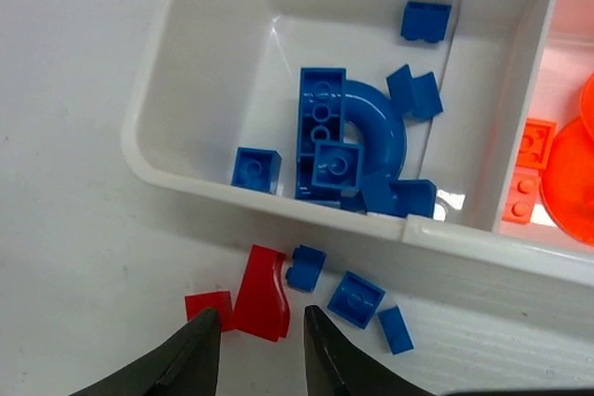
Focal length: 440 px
**camera to the red lego @ (x=260, y=314) distance pls
Give it in inches. A rough figure will do. Say it as you would aloud.**
Six inches.

**Please say whether the blue brick @ (x=355, y=301) lies to the right of the robot's hand.**
Yes.

